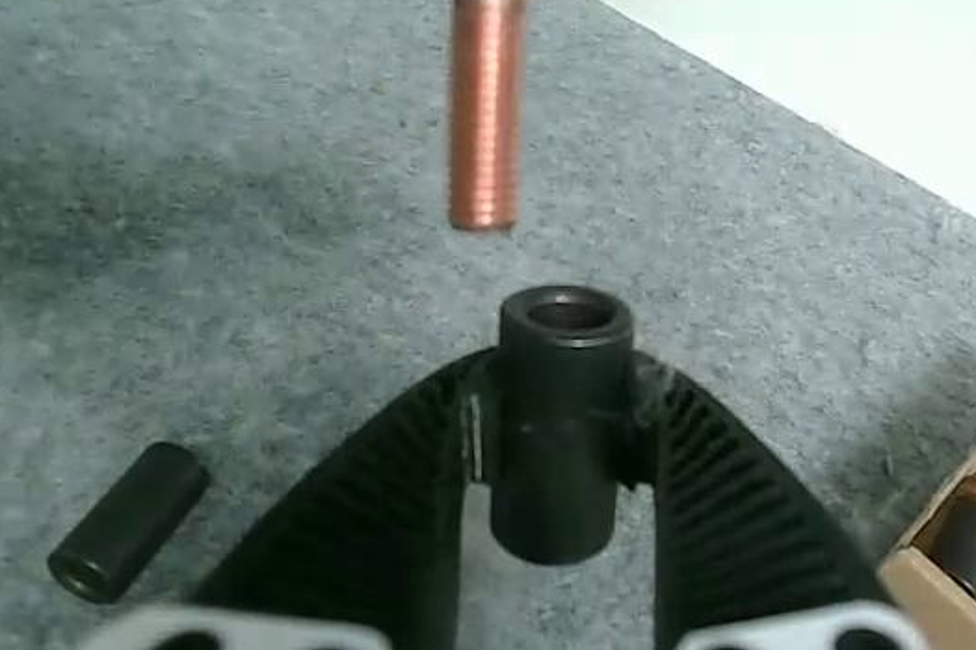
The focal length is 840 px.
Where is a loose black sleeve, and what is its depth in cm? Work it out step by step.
Position in the image: (127, 517)
Edges: (102, 497), (161, 549)
Apparent span = sqrt((161 - 102)^2 + (549 - 497)^2) = 79 px
Actual span ≈ 1.8 cm
Distance from the camera = focal length * actual span / apparent span = 840 * 1.8 / 79 = 19.1 cm
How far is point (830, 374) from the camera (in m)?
0.32
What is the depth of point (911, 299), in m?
0.37
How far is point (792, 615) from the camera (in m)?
0.08
